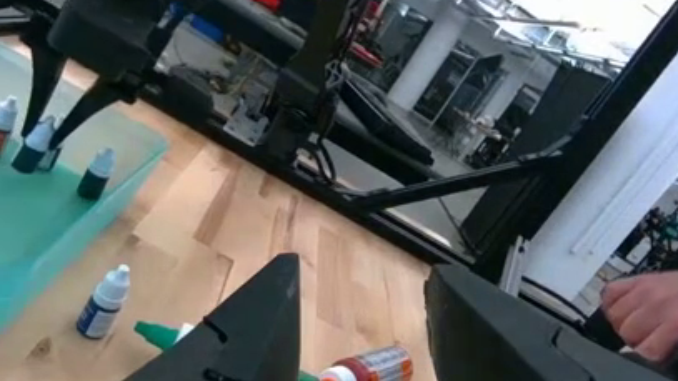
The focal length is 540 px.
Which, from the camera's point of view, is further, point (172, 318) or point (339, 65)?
point (339, 65)

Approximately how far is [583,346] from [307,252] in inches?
21.22

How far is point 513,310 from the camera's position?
8.2 centimetres

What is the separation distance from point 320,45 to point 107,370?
497 millimetres

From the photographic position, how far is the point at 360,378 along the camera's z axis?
0.388 m

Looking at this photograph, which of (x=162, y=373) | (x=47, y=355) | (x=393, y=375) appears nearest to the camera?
(x=162, y=373)

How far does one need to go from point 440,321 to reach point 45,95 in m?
0.409

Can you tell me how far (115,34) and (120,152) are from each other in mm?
179

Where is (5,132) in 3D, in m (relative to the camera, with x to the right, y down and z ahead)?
(-0.280, -0.049, 0.441)

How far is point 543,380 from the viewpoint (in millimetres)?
65

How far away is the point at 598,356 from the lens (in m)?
0.069

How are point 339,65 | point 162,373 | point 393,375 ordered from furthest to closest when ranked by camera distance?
point 339,65 → point 393,375 → point 162,373

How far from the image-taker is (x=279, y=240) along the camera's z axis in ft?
1.924

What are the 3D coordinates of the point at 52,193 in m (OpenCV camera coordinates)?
(-0.243, 0.003, 0.447)

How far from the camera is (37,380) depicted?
28.0cm

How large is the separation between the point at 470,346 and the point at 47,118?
442 millimetres

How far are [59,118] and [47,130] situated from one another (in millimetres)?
15

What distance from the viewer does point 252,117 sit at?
2.589 feet

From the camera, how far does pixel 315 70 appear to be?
715 mm

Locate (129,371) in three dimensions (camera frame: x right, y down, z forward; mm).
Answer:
(-126, 109, 319)

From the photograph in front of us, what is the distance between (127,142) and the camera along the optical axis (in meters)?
0.506

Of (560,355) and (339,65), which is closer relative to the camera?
(560,355)
